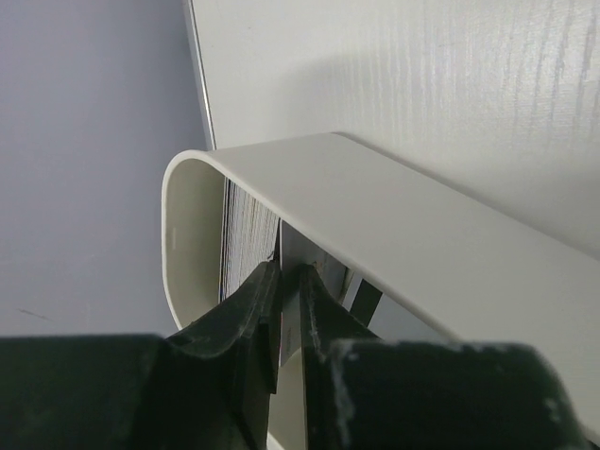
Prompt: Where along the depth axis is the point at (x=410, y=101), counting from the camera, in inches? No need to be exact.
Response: About 6 in.

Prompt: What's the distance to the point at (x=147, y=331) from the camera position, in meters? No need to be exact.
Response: About 0.30 m.

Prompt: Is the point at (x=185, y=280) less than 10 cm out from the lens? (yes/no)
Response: No.

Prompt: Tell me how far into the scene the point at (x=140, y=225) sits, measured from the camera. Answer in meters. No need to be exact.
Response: That's 0.28 m.

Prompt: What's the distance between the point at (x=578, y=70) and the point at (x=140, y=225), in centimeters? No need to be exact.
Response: Close to 28 cm.

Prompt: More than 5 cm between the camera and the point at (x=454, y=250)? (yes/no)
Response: Yes.

